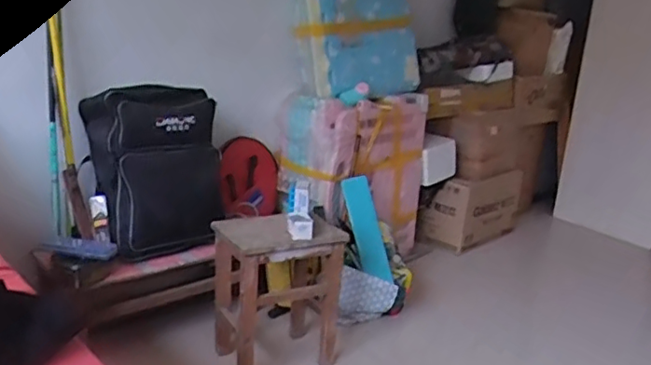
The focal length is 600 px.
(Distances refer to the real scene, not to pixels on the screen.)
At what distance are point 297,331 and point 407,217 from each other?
3.364 ft

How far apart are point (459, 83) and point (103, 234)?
1.683 m

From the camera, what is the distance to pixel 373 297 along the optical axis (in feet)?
7.196

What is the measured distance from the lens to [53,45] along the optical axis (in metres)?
1.751

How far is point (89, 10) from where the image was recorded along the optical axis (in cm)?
214.6

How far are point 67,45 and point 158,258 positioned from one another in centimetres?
69.8

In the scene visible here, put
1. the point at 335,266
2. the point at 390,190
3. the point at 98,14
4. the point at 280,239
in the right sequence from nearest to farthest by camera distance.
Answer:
the point at 280,239
the point at 335,266
the point at 98,14
the point at 390,190

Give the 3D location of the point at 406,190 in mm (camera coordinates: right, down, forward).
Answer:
(368, 36, 2740)

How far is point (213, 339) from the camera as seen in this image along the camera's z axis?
190.7 centimetres

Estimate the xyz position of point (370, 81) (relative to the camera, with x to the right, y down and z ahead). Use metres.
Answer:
(0.189, -0.422, 2.504)

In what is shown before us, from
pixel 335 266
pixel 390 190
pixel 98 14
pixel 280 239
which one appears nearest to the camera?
pixel 280 239

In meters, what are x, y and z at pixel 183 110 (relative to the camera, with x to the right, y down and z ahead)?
(-0.449, -0.228, 1.895)

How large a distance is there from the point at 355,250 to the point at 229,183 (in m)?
0.531

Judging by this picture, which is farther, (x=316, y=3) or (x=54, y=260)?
(x=316, y=3)

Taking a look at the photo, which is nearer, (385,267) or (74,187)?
(74,187)

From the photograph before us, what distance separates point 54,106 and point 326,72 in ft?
3.314

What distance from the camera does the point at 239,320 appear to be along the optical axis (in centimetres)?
175.6

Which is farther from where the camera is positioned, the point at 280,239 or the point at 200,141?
the point at 200,141

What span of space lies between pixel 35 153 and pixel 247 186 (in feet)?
2.650

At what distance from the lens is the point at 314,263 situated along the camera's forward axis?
226.3cm

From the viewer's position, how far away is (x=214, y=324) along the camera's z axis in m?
1.912

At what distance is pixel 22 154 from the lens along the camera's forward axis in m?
1.779

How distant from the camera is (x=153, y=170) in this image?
185.3cm
